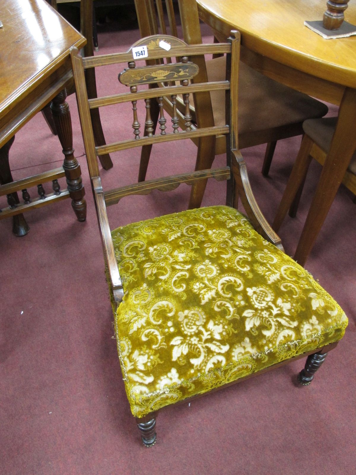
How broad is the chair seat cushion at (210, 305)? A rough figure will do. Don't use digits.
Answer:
forty-eight centimetres
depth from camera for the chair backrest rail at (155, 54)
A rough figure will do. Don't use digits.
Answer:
one hundred sixteen centimetres
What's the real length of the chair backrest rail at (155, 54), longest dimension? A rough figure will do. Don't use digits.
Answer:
thirty-four centimetres
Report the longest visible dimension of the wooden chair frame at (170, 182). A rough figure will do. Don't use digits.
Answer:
eighty-seven centimetres
